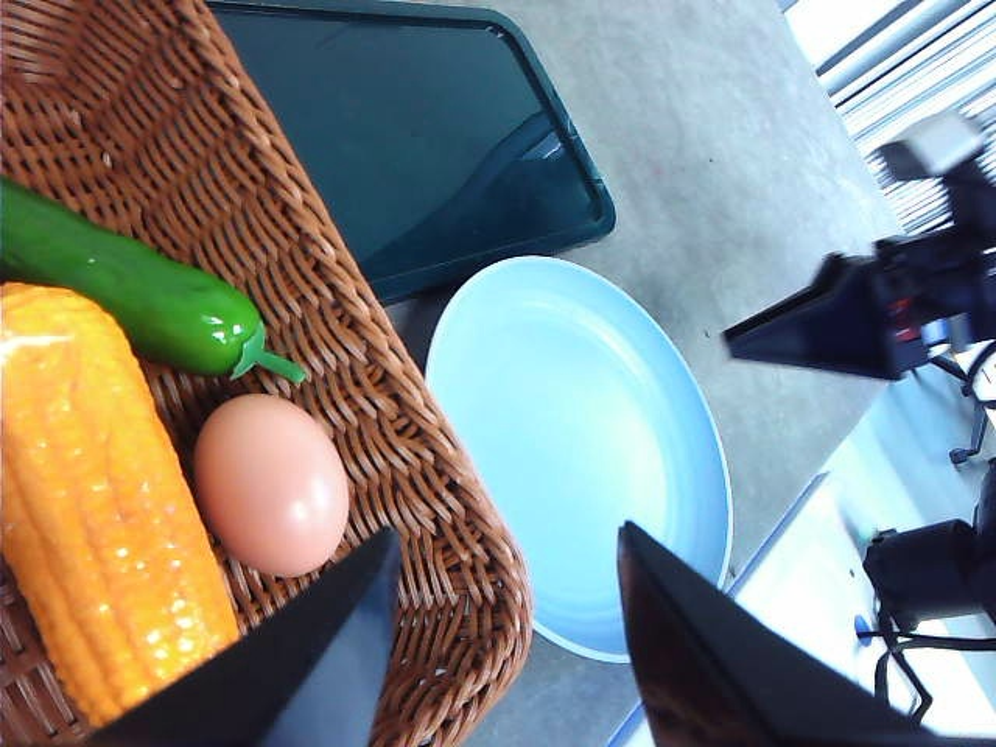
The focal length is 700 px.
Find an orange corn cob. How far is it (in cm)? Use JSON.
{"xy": [101, 497], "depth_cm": 18.0}
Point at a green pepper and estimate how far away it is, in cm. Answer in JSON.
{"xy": [133, 287], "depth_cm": 21.8}
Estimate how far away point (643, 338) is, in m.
0.422
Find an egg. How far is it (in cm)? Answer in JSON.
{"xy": [271, 481], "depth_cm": 21.4}
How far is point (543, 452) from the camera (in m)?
0.358
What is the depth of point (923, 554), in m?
0.514
